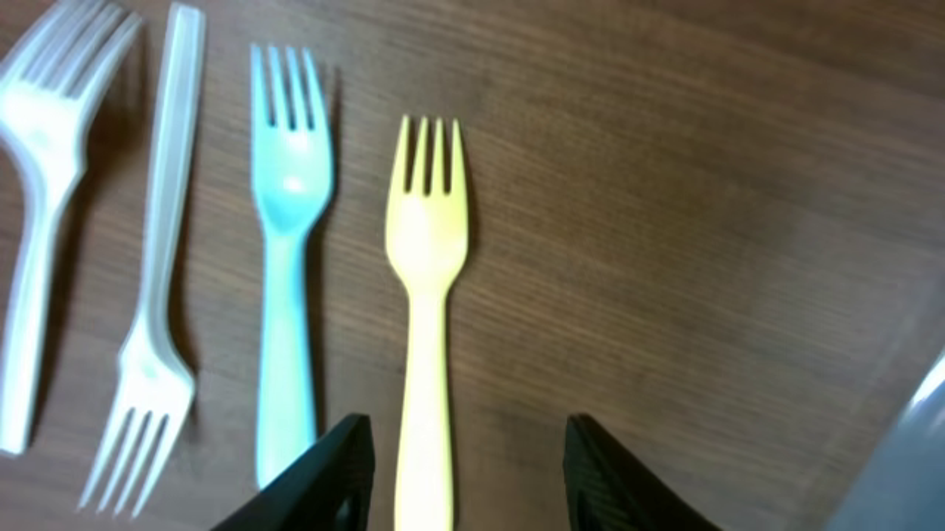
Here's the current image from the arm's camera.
Treated as a south-up map, would the white fork located at x=61, y=65 lie to the north of the light blue fork located at x=293, y=182?
Options: yes | no
Answer: no
If this photo were flipped top to bottom, would the white fork located at x=61, y=65 appear to the left or right of the light blue fork located at x=293, y=182?
Options: left | right
Answer: left
If a flashlight at the light blue fork located at x=293, y=182 were aimed straight at the white fork located at x=61, y=65, which way across the photo would its beam point, left or right?
Options: left | right
Answer: left
In a top-to-bottom list of what's in the photo, would the white fork located at x=61, y=65 be placed after the light blue fork located at x=293, y=182?
Options: no | yes
Answer: no
